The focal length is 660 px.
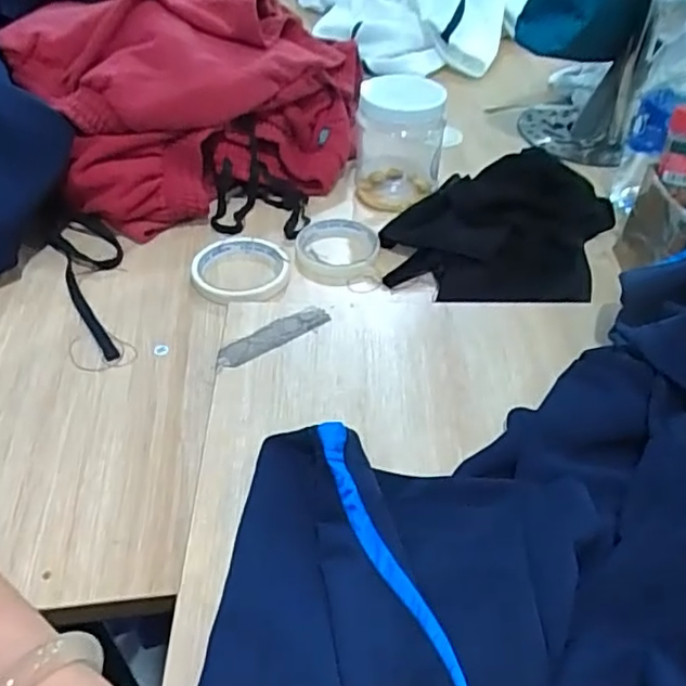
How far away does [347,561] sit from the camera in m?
0.388

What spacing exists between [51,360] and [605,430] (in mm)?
447

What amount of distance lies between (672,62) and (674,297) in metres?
0.349

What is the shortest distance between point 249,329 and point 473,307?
0.626 ft

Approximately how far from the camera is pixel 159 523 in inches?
17.86

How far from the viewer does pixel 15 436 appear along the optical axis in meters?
0.509

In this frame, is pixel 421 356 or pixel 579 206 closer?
pixel 421 356

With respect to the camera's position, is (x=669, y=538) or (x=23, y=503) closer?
(x=669, y=538)

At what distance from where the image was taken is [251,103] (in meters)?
0.716

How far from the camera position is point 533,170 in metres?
0.705

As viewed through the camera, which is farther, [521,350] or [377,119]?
[377,119]

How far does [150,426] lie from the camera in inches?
20.57

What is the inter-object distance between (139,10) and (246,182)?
20.9 cm

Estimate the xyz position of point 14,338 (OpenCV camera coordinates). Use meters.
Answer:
(-0.291, -0.004, 0.590)

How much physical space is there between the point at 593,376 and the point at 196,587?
0.967ft

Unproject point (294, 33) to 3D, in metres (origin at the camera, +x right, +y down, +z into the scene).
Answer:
(-0.056, -0.358, 0.759)

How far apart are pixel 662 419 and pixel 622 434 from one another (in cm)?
2.5

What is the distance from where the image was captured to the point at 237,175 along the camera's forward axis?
74.0 cm

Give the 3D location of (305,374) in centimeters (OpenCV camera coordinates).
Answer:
(-2.9, 2.4, 50.7)

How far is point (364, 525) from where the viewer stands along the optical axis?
1.320 ft

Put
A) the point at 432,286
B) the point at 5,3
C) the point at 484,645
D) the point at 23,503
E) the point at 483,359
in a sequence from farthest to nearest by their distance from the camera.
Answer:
the point at 5,3
the point at 432,286
the point at 483,359
the point at 23,503
the point at 484,645

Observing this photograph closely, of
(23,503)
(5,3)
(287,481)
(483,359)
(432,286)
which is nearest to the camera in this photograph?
(287,481)

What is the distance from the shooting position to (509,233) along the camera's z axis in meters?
0.677
